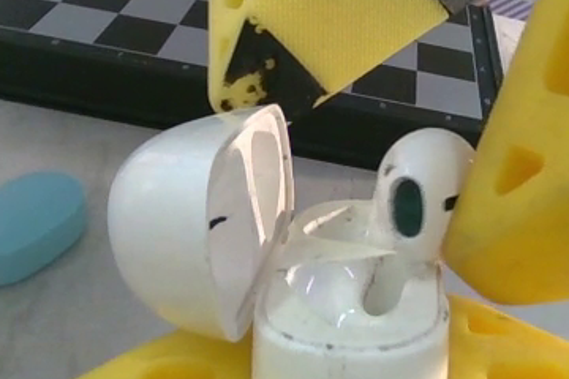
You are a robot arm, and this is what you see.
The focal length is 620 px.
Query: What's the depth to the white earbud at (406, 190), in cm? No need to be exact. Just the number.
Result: 7
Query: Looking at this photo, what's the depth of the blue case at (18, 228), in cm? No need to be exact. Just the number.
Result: 27
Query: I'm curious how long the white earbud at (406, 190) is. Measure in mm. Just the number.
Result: 15
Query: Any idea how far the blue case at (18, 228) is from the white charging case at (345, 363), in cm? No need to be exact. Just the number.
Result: 27
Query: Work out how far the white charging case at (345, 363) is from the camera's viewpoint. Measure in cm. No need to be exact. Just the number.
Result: 5
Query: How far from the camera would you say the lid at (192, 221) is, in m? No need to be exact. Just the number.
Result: 0.06
